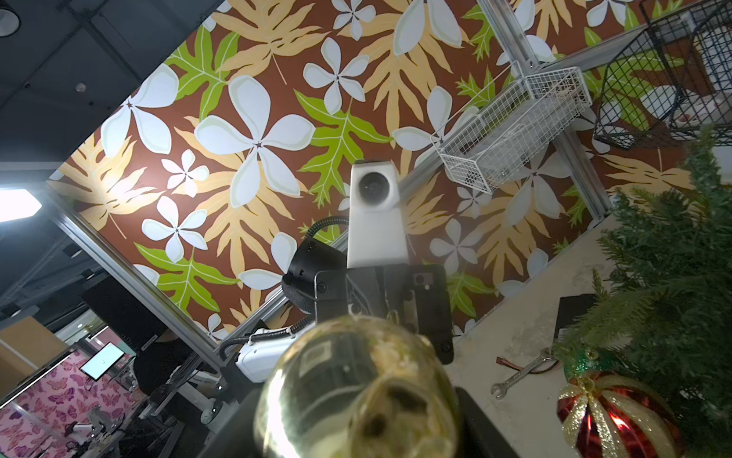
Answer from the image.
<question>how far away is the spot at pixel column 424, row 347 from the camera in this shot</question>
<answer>0.079 m.</answer>
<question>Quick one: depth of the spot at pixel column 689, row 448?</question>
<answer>0.235 m.</answer>
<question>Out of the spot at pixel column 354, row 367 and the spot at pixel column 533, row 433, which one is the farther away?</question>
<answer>The spot at pixel column 533, row 433.</answer>
